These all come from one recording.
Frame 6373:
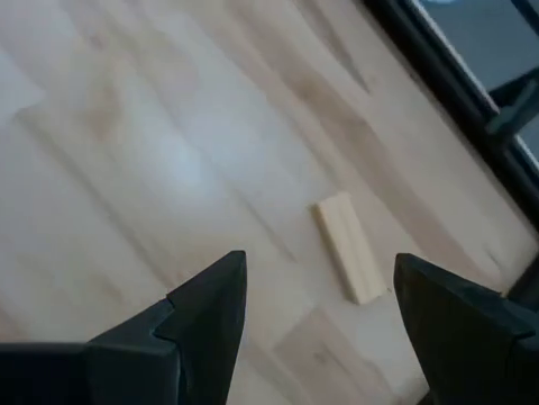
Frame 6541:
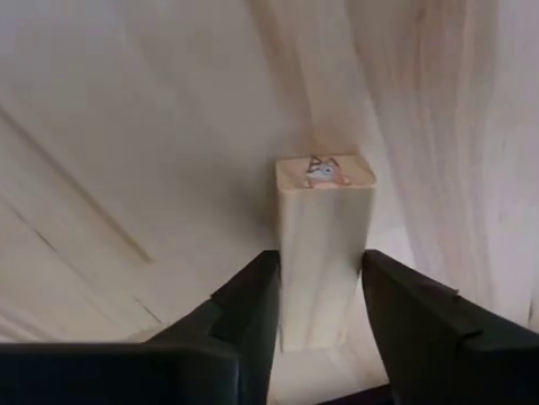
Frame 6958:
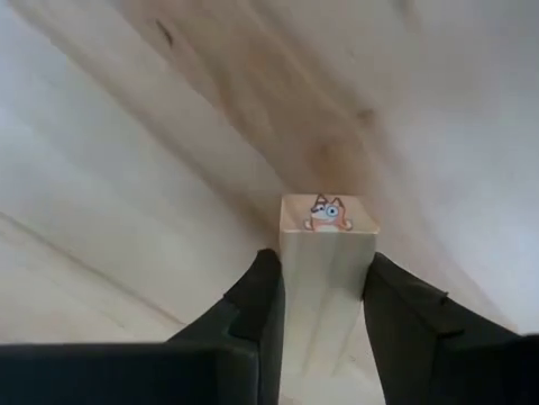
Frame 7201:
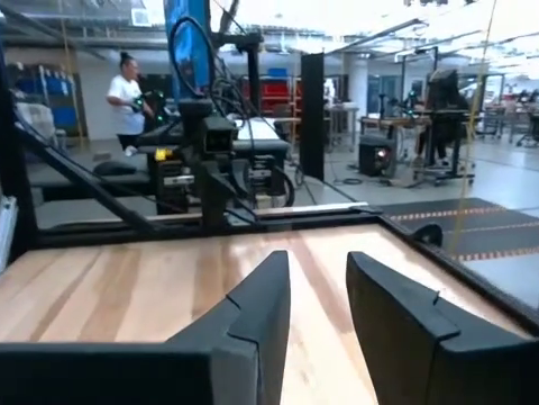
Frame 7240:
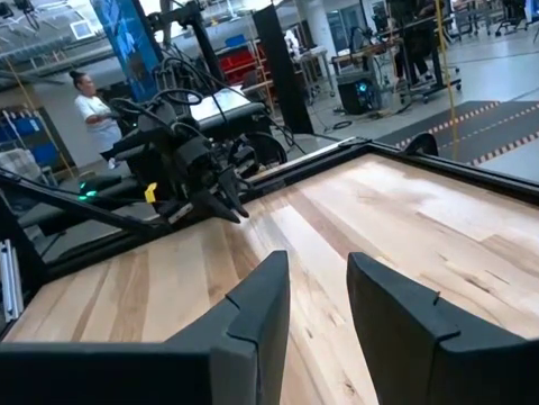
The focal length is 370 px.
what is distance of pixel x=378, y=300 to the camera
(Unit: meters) 0.080 m
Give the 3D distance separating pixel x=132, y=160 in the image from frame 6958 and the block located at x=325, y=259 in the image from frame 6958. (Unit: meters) 0.060 m
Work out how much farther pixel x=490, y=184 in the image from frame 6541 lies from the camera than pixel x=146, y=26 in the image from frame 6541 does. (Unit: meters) 0.034 m
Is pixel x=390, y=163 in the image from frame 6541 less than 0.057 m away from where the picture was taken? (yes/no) no
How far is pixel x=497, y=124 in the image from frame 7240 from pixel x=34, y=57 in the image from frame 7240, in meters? 5.199 m
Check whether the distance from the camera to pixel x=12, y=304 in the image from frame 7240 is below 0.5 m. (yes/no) no
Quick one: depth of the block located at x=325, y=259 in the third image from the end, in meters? 0.094 m
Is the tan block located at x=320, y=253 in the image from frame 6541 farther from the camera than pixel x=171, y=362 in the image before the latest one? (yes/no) yes
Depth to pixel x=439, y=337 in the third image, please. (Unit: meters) 0.059 m
